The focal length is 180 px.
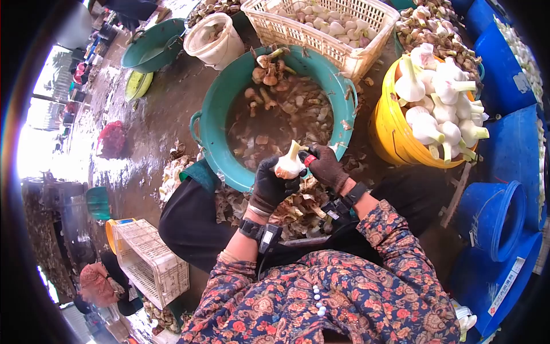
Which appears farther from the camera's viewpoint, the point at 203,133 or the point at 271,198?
the point at 203,133

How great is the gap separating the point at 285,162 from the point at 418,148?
0.961 feet

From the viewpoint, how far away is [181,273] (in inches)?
31.12

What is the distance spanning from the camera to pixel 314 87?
628mm

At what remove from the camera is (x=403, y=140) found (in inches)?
13.15

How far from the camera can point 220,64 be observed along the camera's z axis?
2.248 ft

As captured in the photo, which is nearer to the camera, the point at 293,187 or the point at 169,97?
the point at 293,187

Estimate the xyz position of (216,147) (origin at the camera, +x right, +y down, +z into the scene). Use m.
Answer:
(-0.277, -0.101, 0.626)

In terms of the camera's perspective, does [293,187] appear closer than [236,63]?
Yes

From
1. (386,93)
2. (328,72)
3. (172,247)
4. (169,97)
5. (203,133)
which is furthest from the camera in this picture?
(169,97)

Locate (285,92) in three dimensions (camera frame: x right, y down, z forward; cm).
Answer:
(-1.6, -31.6, 63.6)

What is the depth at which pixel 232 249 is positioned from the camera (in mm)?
347

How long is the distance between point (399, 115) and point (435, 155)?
115 mm

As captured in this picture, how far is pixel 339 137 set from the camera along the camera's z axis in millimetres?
537

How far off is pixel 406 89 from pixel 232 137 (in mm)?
617

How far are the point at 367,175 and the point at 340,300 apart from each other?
22.16 inches

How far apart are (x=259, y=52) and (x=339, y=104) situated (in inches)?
14.09

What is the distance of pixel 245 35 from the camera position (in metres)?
0.747

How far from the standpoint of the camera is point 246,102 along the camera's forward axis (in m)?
0.662

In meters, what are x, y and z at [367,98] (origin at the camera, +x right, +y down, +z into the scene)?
(0.327, -0.317, 0.640)

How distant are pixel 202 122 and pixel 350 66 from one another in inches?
22.33

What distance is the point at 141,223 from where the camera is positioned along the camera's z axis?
2.833ft

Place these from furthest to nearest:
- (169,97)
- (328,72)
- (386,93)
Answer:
(169,97) > (328,72) > (386,93)
